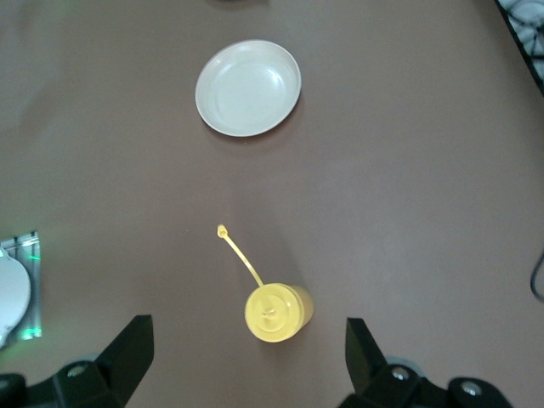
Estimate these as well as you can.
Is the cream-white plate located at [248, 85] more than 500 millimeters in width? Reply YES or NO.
NO
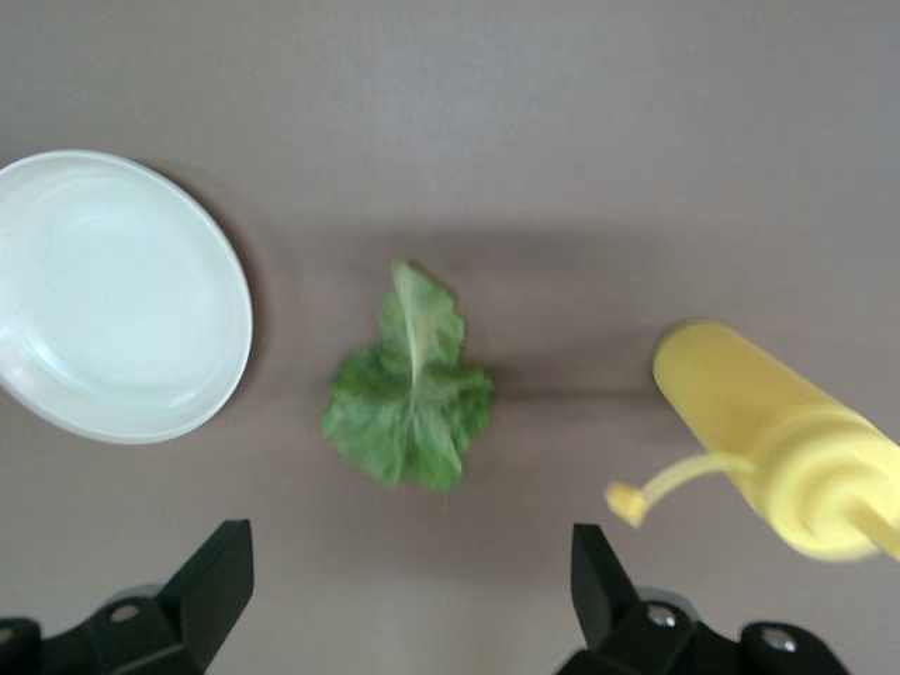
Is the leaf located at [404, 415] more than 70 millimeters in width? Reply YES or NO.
YES
